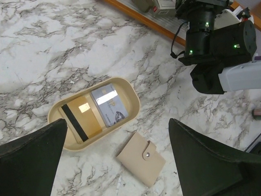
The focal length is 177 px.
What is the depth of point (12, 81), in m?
0.34
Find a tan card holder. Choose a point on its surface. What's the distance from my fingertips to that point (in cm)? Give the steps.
Where the fingertips would meet: at (117, 122), depth ≈ 14.9 cm
Tan card holder: at (140, 157), depth ≈ 39.2 cm
Forward = object depth - fingertip depth = 39.2 - 14.9 = 24.3 cm
Right of the fingertips ≈ 4.1 cm
Down from the fingertips ≈ 10.8 cm
Straight-line distance = sqrt(forward^2 + right^2 + down^2) = sqrt(24.3^2 + 4.1^2 + 10.8^2) = 26.9 cm
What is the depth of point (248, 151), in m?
0.56
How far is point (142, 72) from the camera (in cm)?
46.6
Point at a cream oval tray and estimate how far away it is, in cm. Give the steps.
Position in the image: (134, 96)
Edge pixels: (82, 90), (107, 134)
Span in pixels = sqrt((107 - 82)^2 + (134 - 90)^2) = 51 px
Actual span ≈ 10.7 cm
Depth = focal length * actual span / span in pixels = 177 * 10.7 / 51 = 37.1 cm
